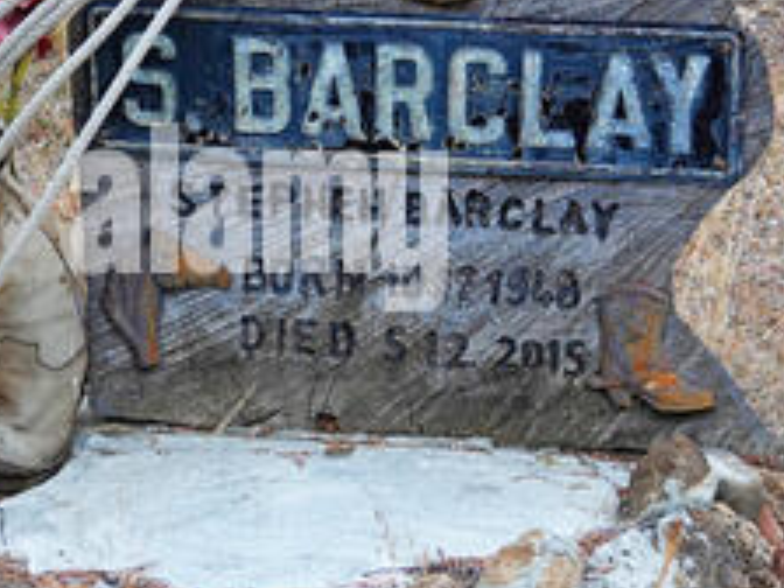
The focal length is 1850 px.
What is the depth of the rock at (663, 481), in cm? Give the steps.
Opposite edges: (617, 510), (709, 466)
True span: about 19.1 cm
Apparent span = sqrt((709 - 617)^2 + (510 - 466)^2) = 102 px
Depth = focal length * true span / apparent span = 1850 * 19.1 / 102 = 346.4 cm
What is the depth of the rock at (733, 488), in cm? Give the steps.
Opposite edges: (708, 462), (768, 501)
True span: about 13.4 cm
Apparent span = sqrt((768 - 708)^2 + (501 - 462)^2) = 72 px
Depth = focal length * true span / apparent span = 1850 * 13.4 / 72 = 344.3 cm
